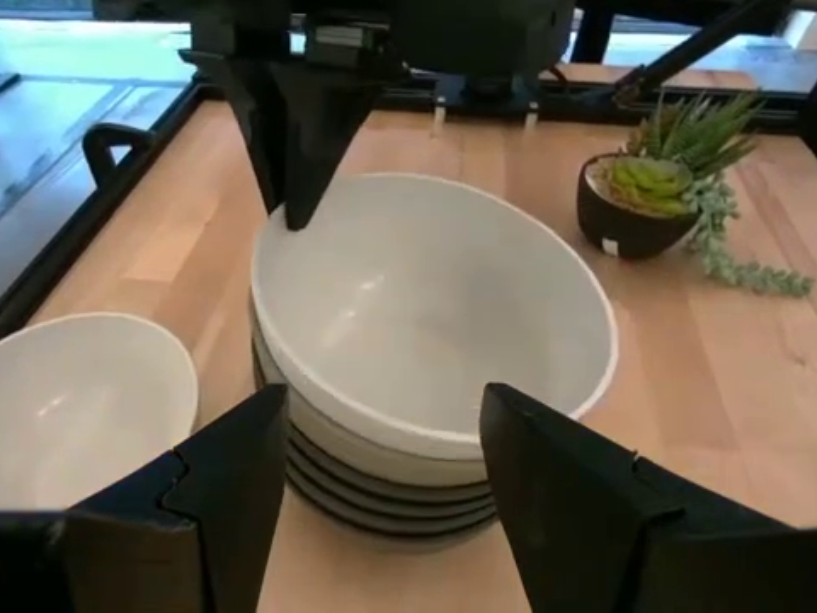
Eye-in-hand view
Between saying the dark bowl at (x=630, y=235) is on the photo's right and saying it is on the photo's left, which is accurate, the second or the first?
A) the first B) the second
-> A
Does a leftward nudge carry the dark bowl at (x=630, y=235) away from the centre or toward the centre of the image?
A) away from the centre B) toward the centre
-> B
